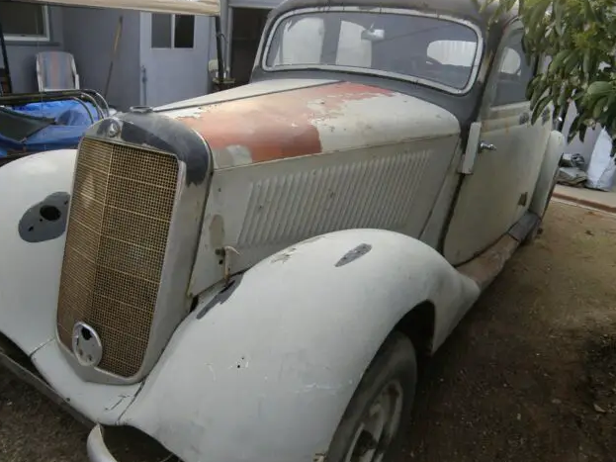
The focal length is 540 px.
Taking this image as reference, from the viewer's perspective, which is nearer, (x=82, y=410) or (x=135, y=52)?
(x=82, y=410)

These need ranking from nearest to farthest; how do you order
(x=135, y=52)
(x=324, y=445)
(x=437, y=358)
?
(x=324, y=445), (x=437, y=358), (x=135, y=52)

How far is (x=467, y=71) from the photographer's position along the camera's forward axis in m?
3.11

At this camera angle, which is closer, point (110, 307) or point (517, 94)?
point (110, 307)

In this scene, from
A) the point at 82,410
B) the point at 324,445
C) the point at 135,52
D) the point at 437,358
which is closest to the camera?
the point at 324,445

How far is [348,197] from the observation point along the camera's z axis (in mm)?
2500

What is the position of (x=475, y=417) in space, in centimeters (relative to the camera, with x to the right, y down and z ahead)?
(87, 97, 278)

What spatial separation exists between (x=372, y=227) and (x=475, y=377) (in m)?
1.16

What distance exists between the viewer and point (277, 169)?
7.01 feet

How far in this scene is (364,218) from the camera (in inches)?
104

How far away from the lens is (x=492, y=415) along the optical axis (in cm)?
281

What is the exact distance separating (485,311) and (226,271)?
2484 millimetres

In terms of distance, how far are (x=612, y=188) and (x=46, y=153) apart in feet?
25.1

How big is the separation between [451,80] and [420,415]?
1874 millimetres

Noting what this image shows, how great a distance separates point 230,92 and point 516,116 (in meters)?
2.00

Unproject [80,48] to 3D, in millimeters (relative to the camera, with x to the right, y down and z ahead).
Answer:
(-4109, -3287, 9679)

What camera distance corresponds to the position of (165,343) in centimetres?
194

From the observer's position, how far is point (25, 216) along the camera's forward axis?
8.35 ft

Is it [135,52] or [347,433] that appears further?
[135,52]

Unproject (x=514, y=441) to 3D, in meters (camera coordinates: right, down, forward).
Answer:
(1.01, 1.03, 2.63)

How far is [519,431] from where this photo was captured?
2.70 m

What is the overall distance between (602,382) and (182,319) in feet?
8.44

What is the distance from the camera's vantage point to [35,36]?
9.23 meters
